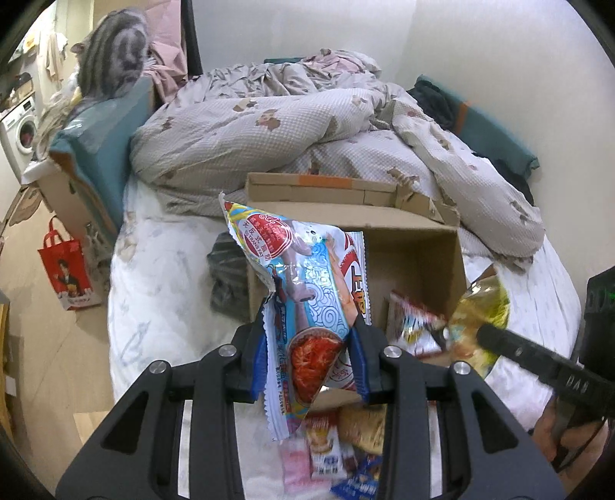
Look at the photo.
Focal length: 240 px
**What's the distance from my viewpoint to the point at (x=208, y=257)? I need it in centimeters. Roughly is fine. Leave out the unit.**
32

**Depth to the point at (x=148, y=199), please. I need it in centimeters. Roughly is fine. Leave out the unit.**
40

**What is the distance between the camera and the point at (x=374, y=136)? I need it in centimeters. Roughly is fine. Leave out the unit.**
56

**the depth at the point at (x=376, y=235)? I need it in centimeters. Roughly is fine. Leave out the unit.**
28

